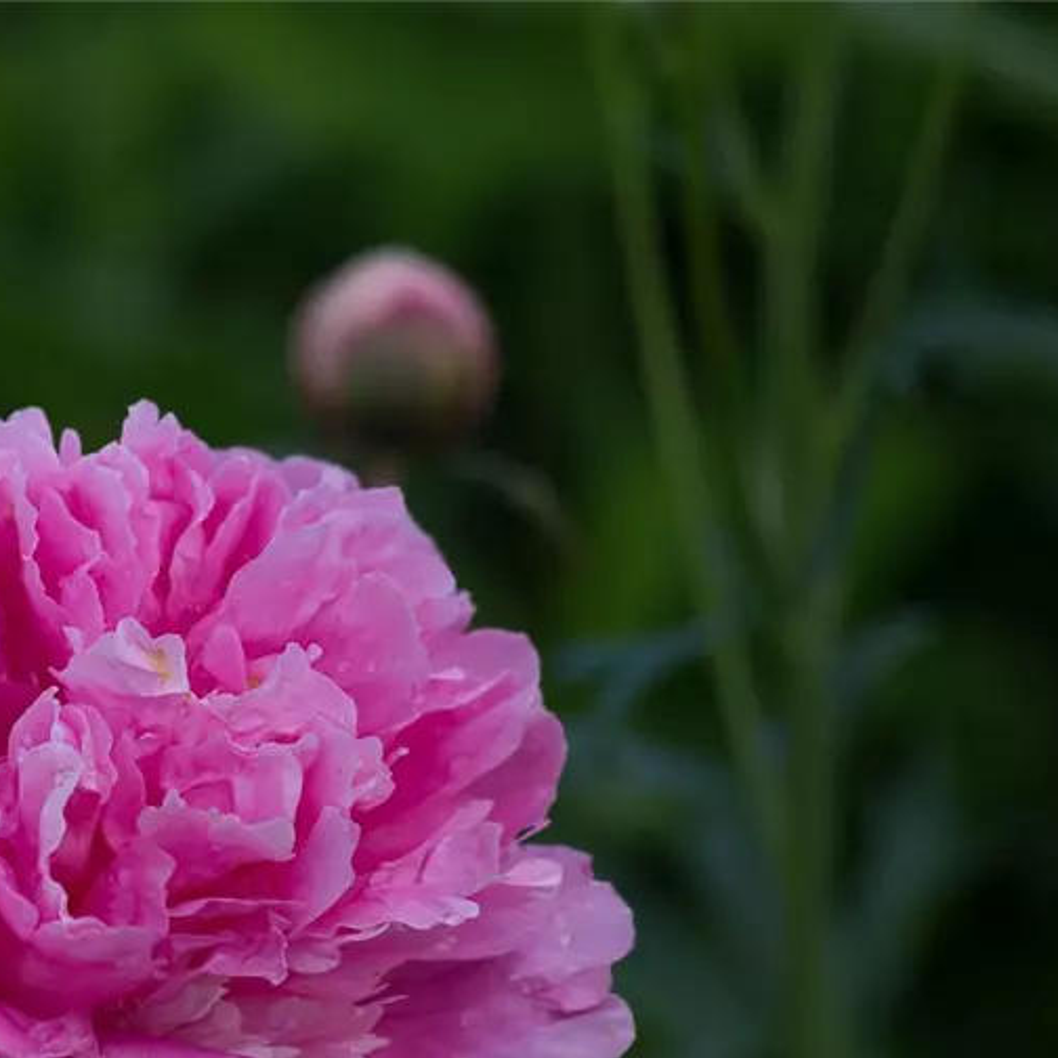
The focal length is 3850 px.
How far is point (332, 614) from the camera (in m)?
0.43
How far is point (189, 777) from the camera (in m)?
0.42
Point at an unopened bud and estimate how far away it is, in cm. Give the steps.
Position in the image: (395, 353)
Edges: (303, 305), (492, 401)
Apparent size = sqrt((492 - 303)**2 + (401 - 305)**2) = 212 px
True size ~ 3.6 cm
Depth = focal length * true size / apparent size = 3850 * 3.6 / 212 = 65.4 cm
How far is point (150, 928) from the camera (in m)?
0.40
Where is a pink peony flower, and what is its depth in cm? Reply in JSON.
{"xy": [53, 851], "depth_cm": 40.8}
